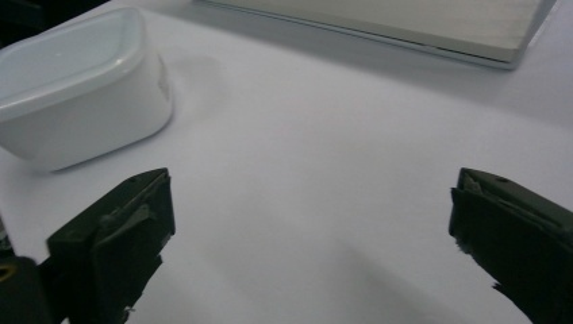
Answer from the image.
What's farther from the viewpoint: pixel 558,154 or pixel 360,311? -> That's pixel 558,154.
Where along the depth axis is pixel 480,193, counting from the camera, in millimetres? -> Somewhere near 78 mm.
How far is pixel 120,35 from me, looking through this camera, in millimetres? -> Around 210 mm.
